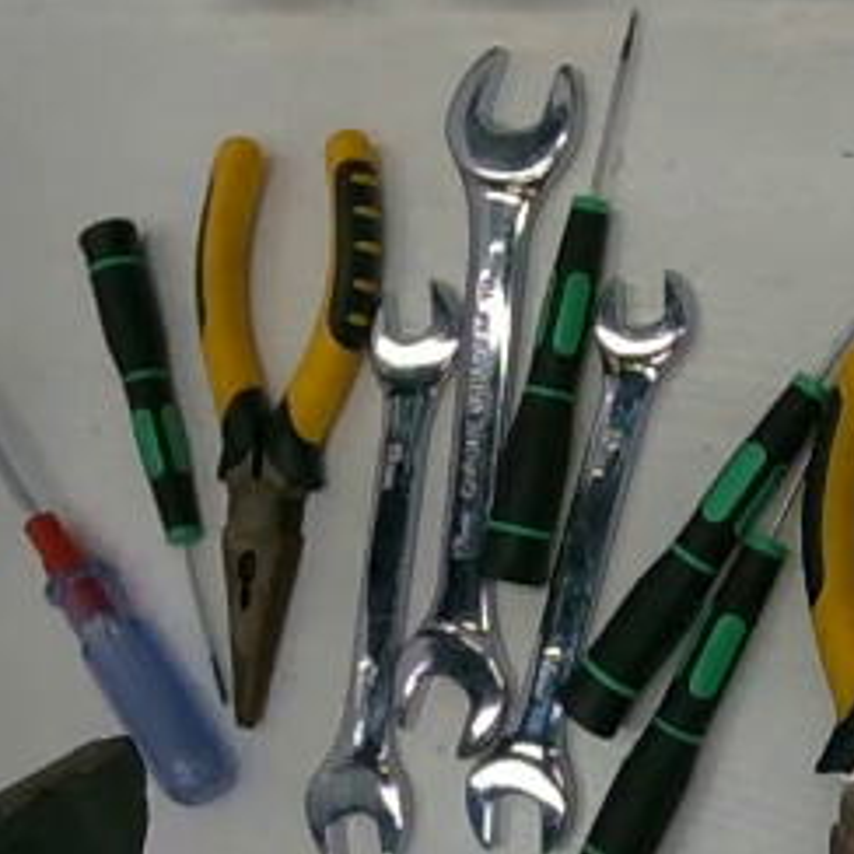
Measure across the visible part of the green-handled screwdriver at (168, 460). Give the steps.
Physical size ≈ 14.5 cm
Edge pixels: (106, 221), (230, 698)
Size in pixels = sqrt((230 - 106)^2 + (698 - 221)^2) = 493 px
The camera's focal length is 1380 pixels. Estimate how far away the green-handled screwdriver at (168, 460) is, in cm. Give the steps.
Distance = focal length * physical size / size in pixels = 1380 * 14.5 / 493 = 40.6 cm
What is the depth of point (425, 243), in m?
0.37
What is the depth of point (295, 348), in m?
0.39
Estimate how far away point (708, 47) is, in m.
0.34
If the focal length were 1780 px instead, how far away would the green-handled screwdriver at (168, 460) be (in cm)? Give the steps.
Distance = focal length * physical size / size in pixels = 1780 * 14.5 / 493 = 52.4 cm
